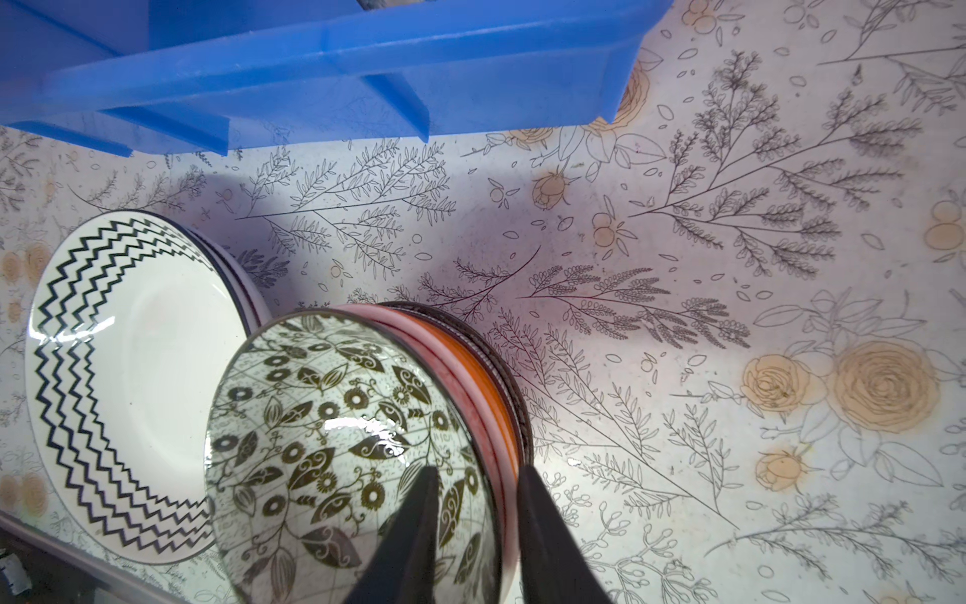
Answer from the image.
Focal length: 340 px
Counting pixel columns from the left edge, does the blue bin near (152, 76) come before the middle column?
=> yes
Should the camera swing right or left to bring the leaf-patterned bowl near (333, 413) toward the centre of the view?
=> left
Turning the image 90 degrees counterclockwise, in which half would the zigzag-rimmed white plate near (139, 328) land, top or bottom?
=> bottom
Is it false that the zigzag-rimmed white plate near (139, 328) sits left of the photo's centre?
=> no
